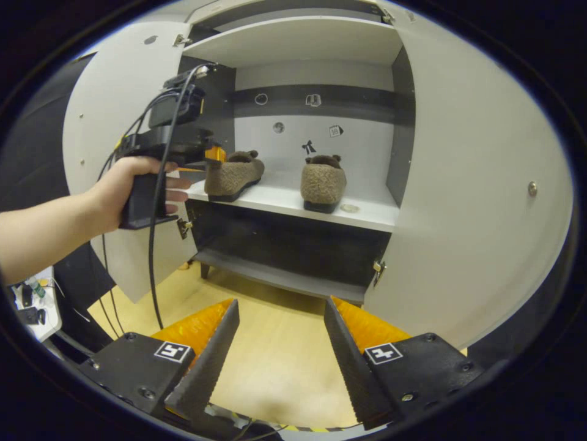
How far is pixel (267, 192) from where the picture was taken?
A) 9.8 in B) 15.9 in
B

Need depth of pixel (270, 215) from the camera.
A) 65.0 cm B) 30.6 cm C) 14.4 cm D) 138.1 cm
A

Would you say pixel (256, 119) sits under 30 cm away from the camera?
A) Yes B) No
B

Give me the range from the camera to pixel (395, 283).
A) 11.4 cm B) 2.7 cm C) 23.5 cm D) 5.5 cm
C

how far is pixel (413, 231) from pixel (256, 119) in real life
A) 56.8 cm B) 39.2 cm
A

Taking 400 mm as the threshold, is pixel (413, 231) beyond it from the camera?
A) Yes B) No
B

